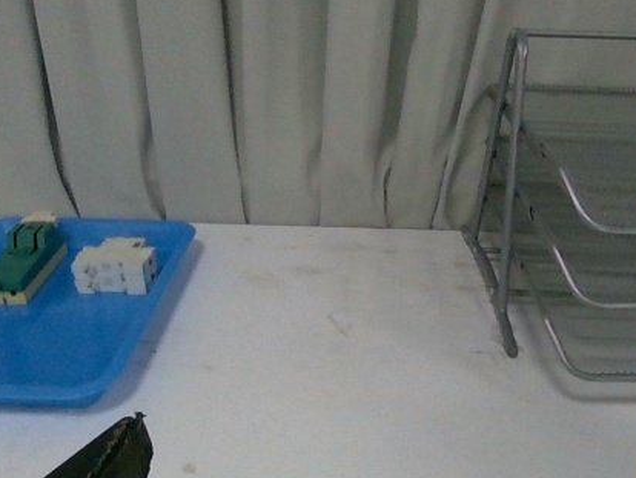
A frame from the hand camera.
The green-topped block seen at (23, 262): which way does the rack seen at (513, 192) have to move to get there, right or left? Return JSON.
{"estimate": "left"}
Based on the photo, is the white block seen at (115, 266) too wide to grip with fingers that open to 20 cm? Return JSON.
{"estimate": false}
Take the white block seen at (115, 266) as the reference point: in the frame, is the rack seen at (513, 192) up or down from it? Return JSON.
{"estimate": "up"}
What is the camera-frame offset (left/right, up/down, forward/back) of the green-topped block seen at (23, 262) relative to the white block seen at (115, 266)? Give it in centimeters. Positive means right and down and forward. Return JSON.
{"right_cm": -10.3, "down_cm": -0.6, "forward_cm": 1.5}
